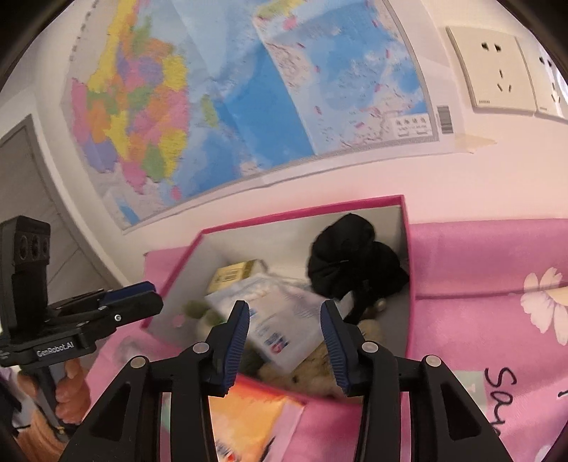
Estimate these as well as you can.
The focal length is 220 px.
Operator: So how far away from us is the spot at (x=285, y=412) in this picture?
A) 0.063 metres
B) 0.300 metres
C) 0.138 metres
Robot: C
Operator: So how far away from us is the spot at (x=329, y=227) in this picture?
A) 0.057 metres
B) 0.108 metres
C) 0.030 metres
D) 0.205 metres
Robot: D
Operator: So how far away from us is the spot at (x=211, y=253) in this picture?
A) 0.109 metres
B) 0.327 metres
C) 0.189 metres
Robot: B
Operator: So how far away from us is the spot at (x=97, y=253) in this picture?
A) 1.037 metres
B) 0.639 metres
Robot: A
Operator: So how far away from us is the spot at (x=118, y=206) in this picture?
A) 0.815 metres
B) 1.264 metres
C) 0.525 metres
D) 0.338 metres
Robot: C
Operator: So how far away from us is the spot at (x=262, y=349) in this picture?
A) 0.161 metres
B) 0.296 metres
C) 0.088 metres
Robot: A
